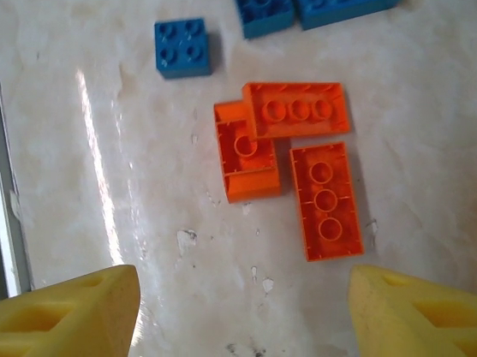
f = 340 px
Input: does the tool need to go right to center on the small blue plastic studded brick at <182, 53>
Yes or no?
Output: No
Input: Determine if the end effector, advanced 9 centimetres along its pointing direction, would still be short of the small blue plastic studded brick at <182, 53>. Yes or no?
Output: Yes
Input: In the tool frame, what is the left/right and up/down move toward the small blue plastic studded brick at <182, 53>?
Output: 3.6 centimetres to the left, 3.9 centimetres up
